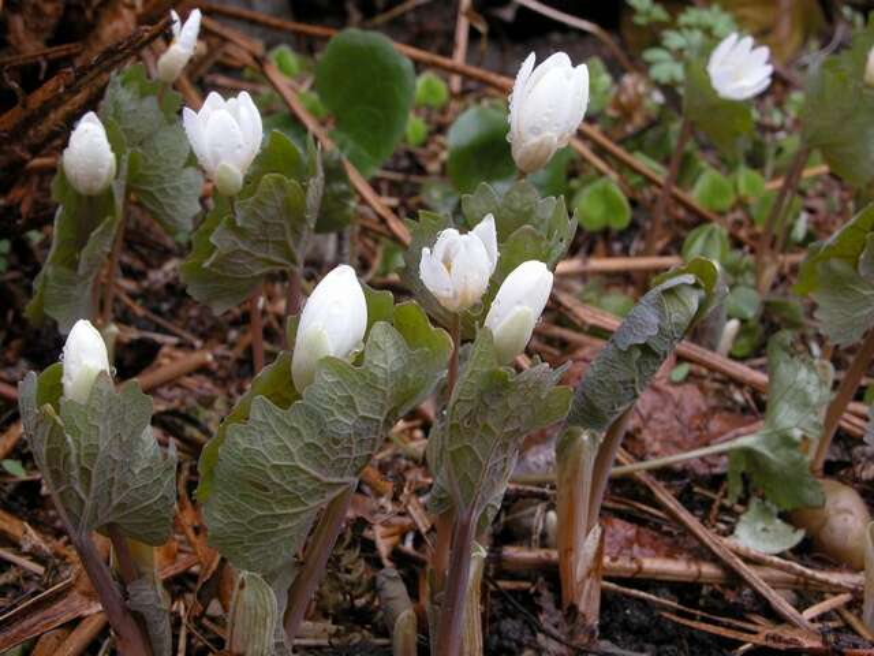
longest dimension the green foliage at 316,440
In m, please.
0.063 metres

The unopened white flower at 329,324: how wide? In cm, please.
1.3 centimetres

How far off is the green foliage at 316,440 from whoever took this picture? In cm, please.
32.2 centimetres

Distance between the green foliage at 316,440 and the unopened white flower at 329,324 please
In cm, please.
2.4 centimetres

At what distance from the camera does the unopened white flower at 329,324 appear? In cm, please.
32.1 centimetres

